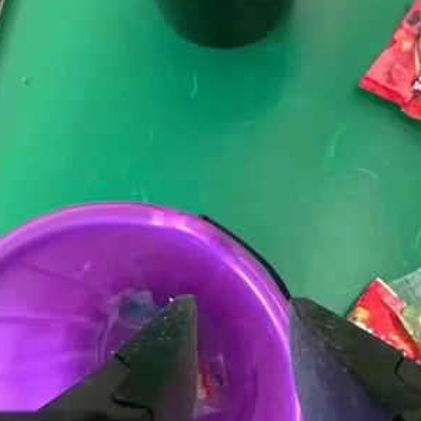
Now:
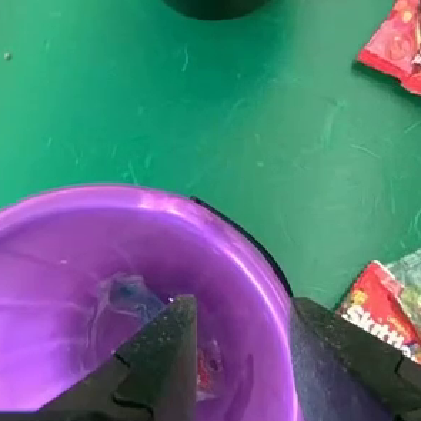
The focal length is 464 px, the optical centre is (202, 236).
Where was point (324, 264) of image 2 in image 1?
[328, 282]
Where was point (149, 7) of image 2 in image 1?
[160, 36]
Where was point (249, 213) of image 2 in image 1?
[254, 232]
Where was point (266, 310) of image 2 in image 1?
[270, 323]
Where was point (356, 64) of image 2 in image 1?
[357, 90]
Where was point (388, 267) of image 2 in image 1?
[390, 285]
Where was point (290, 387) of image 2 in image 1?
[293, 399]
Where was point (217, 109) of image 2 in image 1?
[224, 132]
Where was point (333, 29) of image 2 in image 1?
[335, 57]
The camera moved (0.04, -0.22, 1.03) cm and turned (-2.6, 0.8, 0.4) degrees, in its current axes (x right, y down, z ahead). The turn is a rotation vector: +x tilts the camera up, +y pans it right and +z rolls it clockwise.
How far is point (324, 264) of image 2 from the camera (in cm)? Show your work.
In image 1: (328, 282)
Lens distortion: small
With the camera's turn undone = (328, 282) rotated by (2.6, -0.8, -0.4) degrees = (321, 260)
Parallax in y = 260 - 264 = -4 px, too small to triangulate
Depth by eye ≈ 31.2 cm
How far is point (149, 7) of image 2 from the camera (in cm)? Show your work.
In image 1: (160, 36)
Lens distortion: small
With the camera's turn undone = (160, 36) rotated by (2.6, -0.8, -0.4) degrees = (151, 11)
Parallax in y = 11 - 7 = 4 px, too small to triangulate
Depth by eye ≈ 33.0 cm
